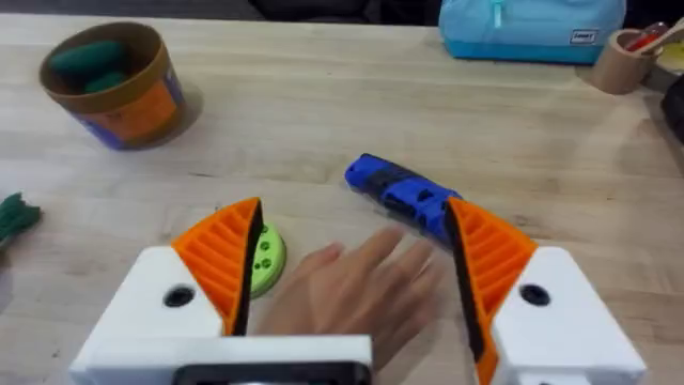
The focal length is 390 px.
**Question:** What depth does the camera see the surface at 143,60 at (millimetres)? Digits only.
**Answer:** 488

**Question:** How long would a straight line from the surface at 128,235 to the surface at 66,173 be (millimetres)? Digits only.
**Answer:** 128

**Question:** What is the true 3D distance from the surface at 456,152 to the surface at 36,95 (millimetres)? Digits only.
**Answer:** 583

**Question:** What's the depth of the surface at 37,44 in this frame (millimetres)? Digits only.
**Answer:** 567

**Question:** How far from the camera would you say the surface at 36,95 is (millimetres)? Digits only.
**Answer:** 550

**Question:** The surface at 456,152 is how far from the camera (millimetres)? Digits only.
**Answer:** 478

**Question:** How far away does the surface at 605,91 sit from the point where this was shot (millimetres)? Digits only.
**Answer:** 477

